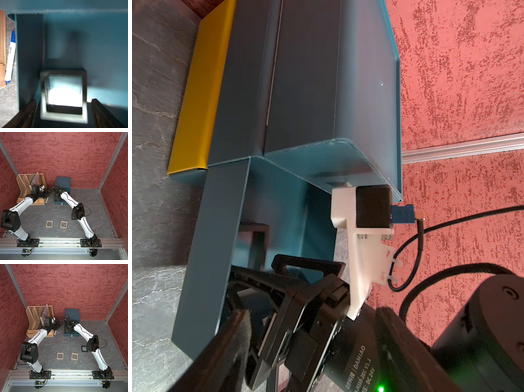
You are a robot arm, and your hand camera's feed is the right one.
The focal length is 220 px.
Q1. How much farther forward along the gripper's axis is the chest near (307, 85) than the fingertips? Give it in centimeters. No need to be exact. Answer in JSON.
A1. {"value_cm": 12}

